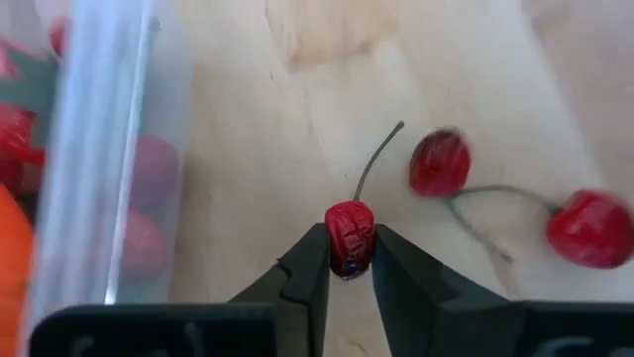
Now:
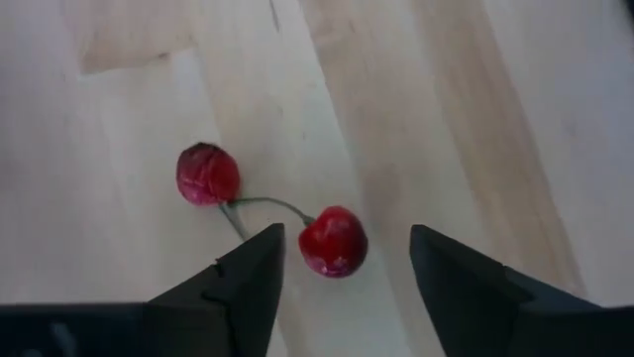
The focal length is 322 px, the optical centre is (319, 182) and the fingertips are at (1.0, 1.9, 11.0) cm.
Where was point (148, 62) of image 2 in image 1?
[352, 55]
